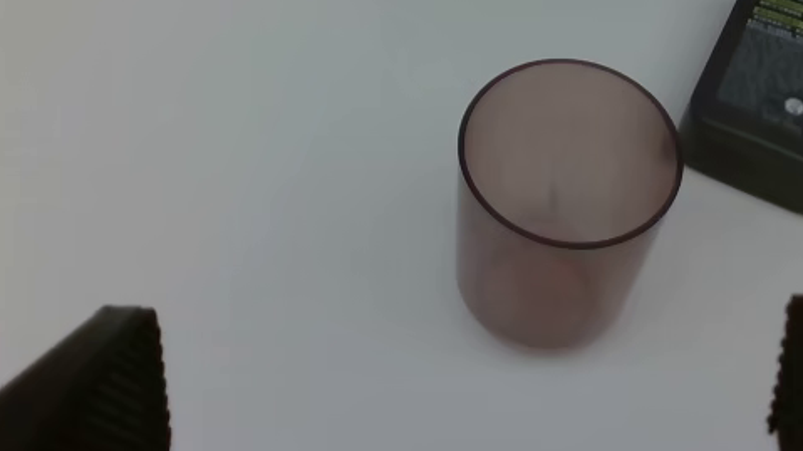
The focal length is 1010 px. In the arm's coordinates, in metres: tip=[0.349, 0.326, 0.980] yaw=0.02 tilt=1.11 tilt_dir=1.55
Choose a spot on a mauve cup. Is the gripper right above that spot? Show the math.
Mauve cup: pixel (569, 196)
Going straight down, the gripper lands: below the picture
Error right in the picture ≈ 0.057 m
Error up in the picture ≈ 0.147 m
Picture right, in the arm's axes = (cos(yaw), sin(yaw)) = (cos(0.02), sin(0.02)) = (1.000, 0.020)
Picture up, in the arm's axes = (-sin(yaw), cos(yaw)) = (-0.020, 1.000)
Move = error right * picture right + error up * picture up = 0.057 * (1.000, 0.020) + 0.147 * (-0.020, 1.000) = (0.054, 0.148) m
Goal = tip + move = (0.349, 0.326) + (0.054, 0.148) = (0.403, 0.474) m
Distance to move = sqrt(0.054^2 + 0.148^2) = 0.158 m
Lined up (within 0.02 m)? 0.158 >= 0.02, so no
